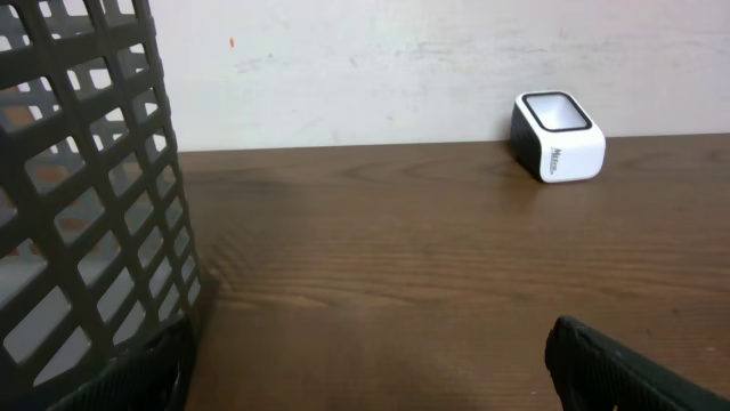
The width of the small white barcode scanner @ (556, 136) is 0.120 m.
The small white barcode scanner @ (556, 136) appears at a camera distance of 0.453 m.
